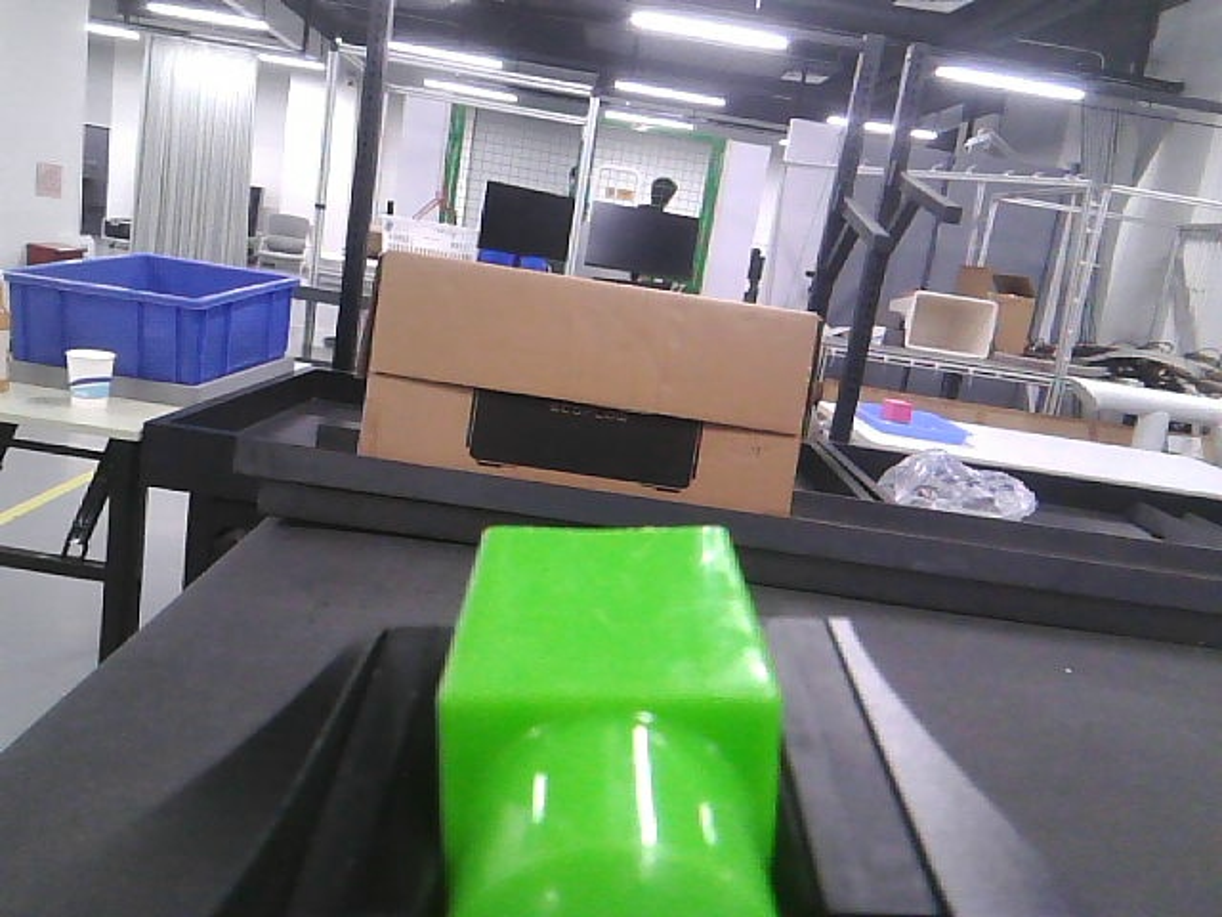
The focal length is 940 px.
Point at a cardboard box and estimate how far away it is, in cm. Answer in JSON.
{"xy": [590, 371], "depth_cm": 97.2}
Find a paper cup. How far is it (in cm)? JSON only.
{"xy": [92, 375], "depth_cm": 139.2}
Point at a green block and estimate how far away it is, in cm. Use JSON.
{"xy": [606, 686], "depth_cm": 8.1}
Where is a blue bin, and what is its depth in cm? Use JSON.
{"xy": [155, 316], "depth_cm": 145.4}
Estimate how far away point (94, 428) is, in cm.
133.0
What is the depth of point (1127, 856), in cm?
59.9
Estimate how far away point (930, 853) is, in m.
0.074
